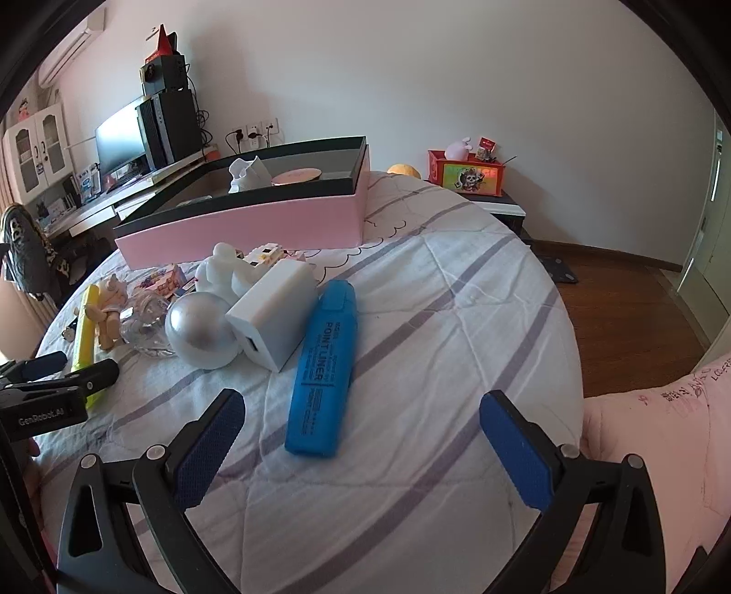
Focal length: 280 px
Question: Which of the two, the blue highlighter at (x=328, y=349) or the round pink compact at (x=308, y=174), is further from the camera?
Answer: round pink compact

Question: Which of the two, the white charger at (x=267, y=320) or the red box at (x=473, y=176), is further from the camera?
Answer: red box

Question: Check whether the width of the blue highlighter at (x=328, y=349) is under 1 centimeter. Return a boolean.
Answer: false

